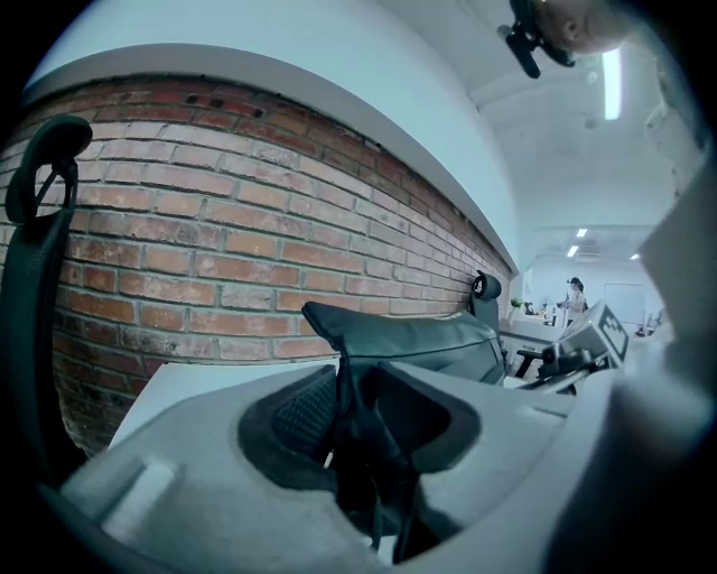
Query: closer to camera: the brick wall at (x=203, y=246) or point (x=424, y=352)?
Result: Point (x=424, y=352)
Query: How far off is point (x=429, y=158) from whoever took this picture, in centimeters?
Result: Roughly 47.3 centimeters
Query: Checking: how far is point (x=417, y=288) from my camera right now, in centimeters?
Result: Roughly 65.1 centimeters
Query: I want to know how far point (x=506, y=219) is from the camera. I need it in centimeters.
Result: Roughly 105.3 centimeters
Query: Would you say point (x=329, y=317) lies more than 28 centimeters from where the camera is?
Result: No
